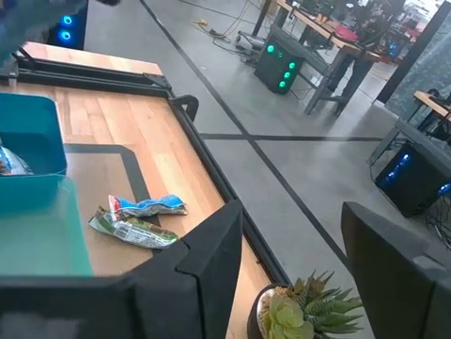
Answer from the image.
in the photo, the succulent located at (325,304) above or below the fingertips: below
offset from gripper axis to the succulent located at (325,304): right 7.2 centimeters, down 23.7 centimeters
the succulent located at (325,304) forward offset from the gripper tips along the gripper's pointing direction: 19.4 centimeters
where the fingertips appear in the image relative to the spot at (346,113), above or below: below
